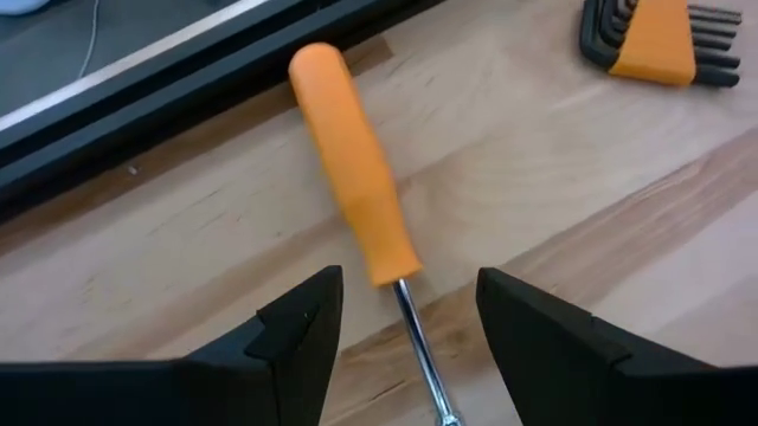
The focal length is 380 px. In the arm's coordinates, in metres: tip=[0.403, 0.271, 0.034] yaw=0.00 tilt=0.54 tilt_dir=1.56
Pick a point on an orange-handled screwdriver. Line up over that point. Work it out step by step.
Orange-handled screwdriver: at (353, 178)
Spot straight below the gripper: (410, 284)
Gap right in the image ≈ -0.019 m
Gap up in the image ≈ 0.035 m
Image right, in the arm's axes = (cos(yaw), sin(yaw)) = (cos(0.00), sin(0.00)) = (1.000, 0.000)
Image up, in the arm's axes = (-sin(yaw), cos(yaw)) = (0.000, 1.000)
Move = gap right × image right + gap up × image up = -0.019 × (1.000, 0.000) + 0.035 × (0.000, 1.000) = (-0.019, 0.035) m
Target = tip + move = (0.403, 0.271) + (-0.019, 0.035) = (0.384, 0.306) m
Distance to move = √((-0.019)² + 0.035²) = 0.040 m
Already lined up (within 0.02 m)? 0.040 ≥ 0.02, so no
